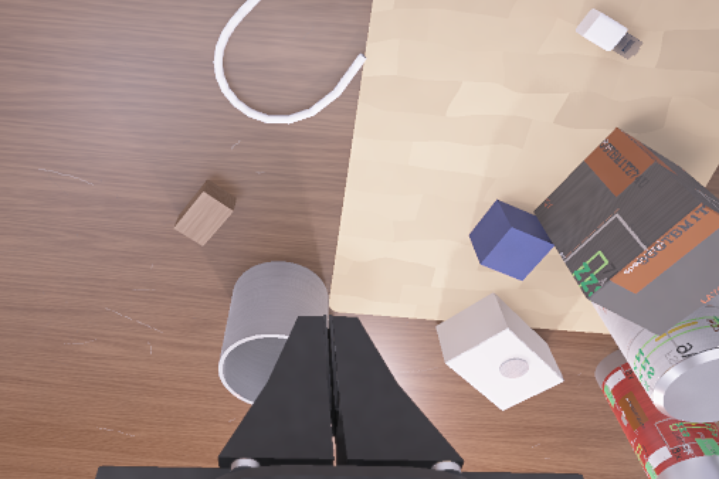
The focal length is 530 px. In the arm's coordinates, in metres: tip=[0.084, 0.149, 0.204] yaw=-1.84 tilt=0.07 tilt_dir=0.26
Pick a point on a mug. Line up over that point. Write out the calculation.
Mug: pixel (265, 313)
Where the gripper would land: (321, 53)
Gap right in the image ≈ -0.034 m
Gap up in the image ≈ -0.171 m
Image right, in the arm's axes = (cos(yaw), sin(yaw)) = (cos(-1.84), sin(-1.84)) = (-0.266, -0.964)
Image up, in the arm's axes = (-sin(yaw), cos(yaw)) = (0.964, -0.266)
Move = gap right × image right + gap up × image up = -0.034 × (-0.266, -0.964) + (-0.171) × (0.964, -0.266) = (-0.156, 0.078) m
Goal = tip + move = (0.084, 0.149) + (-0.156, 0.078) = (-0.072, 0.227) m
Length of the move = √((-0.156)² + 0.078²) = 0.174 m
Already lined up (within 0.02 m)? 0.174 ≥ 0.02, so no
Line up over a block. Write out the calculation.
Block: pixel (206, 213)
Where the gripper would land: (321, 53)
Gap right in the image ≈ -0.081 m
Gap up in the image ≈ -0.114 m
Image right, in the arm's axes = (cos(yaw), sin(yaw)) = (cos(-1.84), sin(-1.84)) = (-0.266, -0.964)
Image up, in the arm's axes = (-sin(yaw), cos(yaw)) = (0.964, -0.266)
Move = gap right × image right + gap up × image up = -0.081 × (-0.266, -0.964) + (-0.114) × (0.964, -0.266) = (-0.088, 0.108) m
Goal = tip + move = (0.084, 0.149) + (-0.088, 0.108) = (-0.004, 0.257) m
Length of the move = √((-0.088)² + 0.108²) = 0.139 m
Already lined up (within 0.02 m)? 0.139 ≥ 0.02, so no
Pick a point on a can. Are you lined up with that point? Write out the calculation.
Can: pixel (687, 362)
Where the gripper would land: (321, 53)
Gap right in the image ≈ 0.232 m
Gap up in the image ≈ -0.154 m
Image right, in the arm's axes = (cos(yaw), sin(yaw)) = (cos(-1.84), sin(-1.84)) = (-0.266, -0.964)
Image up, in the arm's axes = (-sin(yaw), cos(yaw)) = (0.964, -0.266)
Move = gap right × image right + gap up × image up = 0.232 × (-0.266, -0.964) + (-0.154) × (0.964, -0.266) = (-0.210, -0.183) m
Goal = tip + move = (0.084, 0.149) + (-0.210, -0.183) = (-0.126, -0.034) m
Length of the move = √((-0.210)² + (-0.183)²) = 0.279 m
Lined up (within 0.02 m)? 0.279 ≥ 0.02, so no
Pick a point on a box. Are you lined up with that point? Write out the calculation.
Box: pixel (643, 234)
Where the gripper would land: (321, 53)
Gap right in the image ≈ 0.185 m
Gap up in the image ≈ -0.072 m
Image right, in the arm's axes = (cos(yaw), sin(yaw)) = (cos(-1.84), sin(-1.84)) = (-0.266, -0.964)
Image up, in the arm's axes = (-sin(yaw), cos(yaw)) = (0.964, -0.266)
Move = gap right × image right + gap up × image up = 0.185 × (-0.266, -0.964) + (-0.072) × (0.964, -0.266) = (-0.119, -0.159) m
Goal = tip + move = (0.084, 0.149) + (-0.119, -0.159) = (-0.035, -0.010) m
Length of the move = √((-0.119)² + (-0.159)²) = 0.199 m
Lined up (within 0.02 m)? 0.199 ≥ 0.02, so no
